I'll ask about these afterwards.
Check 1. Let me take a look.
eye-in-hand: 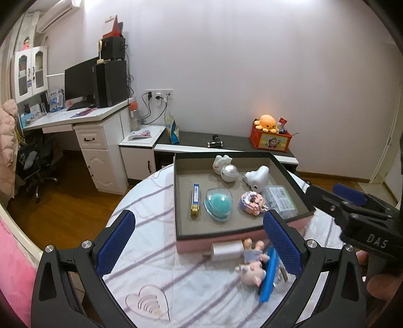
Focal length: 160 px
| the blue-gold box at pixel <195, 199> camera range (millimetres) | 310 |
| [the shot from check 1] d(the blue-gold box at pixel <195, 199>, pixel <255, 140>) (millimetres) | 1092 |
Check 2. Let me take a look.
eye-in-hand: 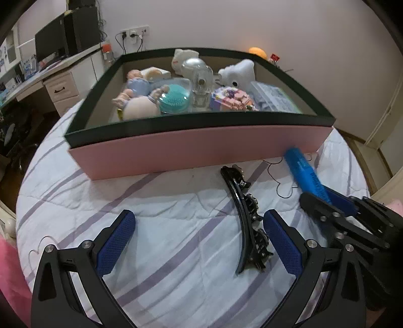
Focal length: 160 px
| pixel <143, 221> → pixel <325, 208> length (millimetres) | 152 |
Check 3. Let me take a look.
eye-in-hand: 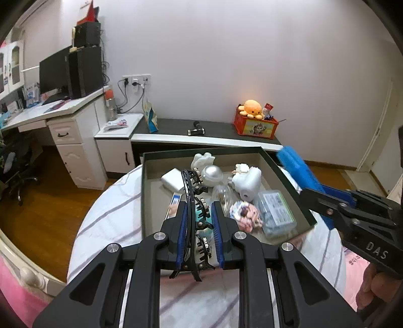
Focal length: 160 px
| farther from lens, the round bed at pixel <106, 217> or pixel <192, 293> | round bed at pixel <106, 217> |
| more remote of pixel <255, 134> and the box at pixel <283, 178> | pixel <255, 134> |
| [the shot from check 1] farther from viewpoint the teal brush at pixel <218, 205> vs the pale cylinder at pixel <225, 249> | teal brush |
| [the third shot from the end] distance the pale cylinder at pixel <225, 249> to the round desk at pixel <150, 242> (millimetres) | 130 |
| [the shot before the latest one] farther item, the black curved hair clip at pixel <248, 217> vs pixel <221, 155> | pixel <221, 155> |
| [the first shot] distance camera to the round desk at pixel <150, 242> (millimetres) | 244 |
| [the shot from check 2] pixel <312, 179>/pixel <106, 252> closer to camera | pixel <106, 252> |
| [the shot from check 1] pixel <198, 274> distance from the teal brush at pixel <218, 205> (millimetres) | 134 |
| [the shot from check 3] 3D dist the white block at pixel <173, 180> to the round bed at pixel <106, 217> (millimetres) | 147 |
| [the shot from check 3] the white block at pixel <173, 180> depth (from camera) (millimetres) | 292 |
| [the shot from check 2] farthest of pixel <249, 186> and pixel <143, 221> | pixel <249, 186> |
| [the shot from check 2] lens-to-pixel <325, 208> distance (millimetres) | 96 |
